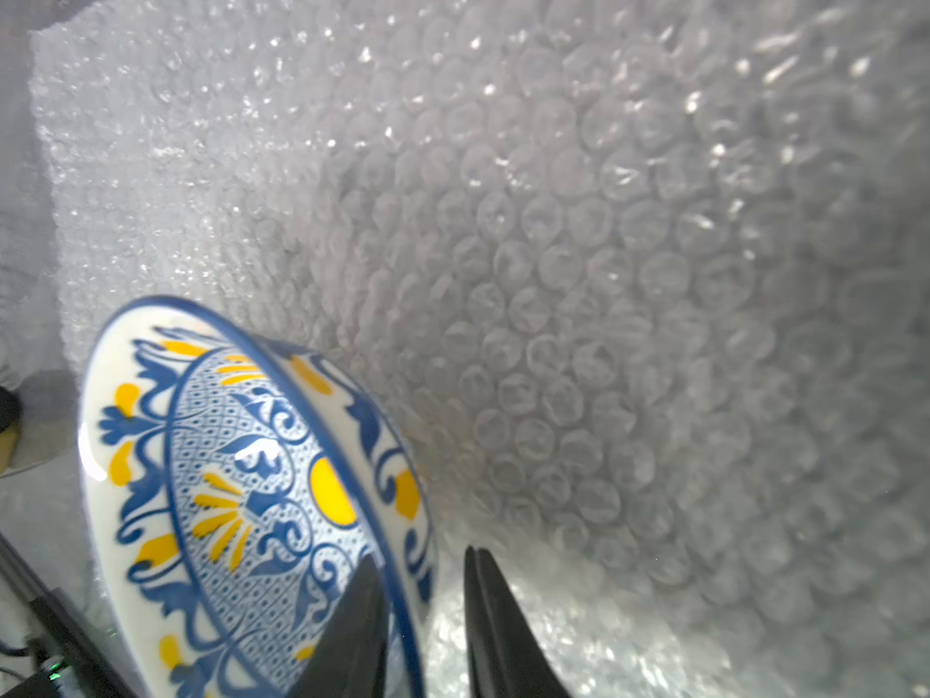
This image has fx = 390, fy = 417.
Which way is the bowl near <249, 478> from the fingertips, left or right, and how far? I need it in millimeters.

62 millimeters to the left.

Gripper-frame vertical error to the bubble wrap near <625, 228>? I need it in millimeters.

It's 72 millimeters up.

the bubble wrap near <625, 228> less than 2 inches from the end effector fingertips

no

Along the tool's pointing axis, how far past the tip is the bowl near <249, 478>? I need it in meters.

Around 0.038 meters to go.

